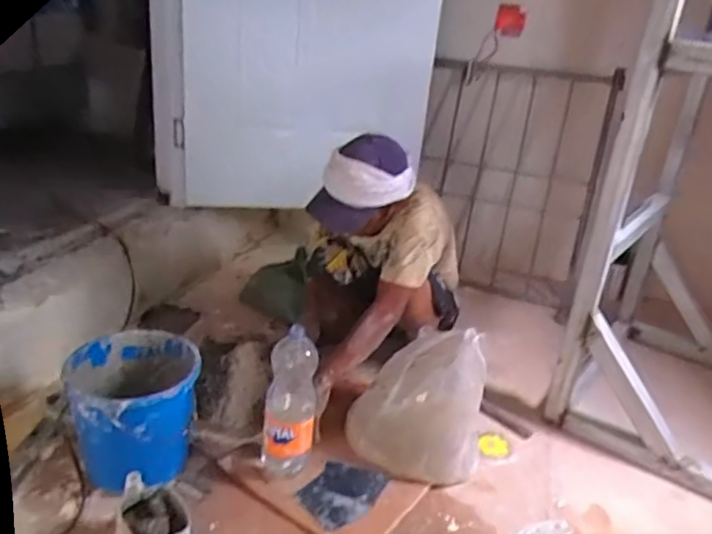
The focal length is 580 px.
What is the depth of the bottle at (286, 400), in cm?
119.8
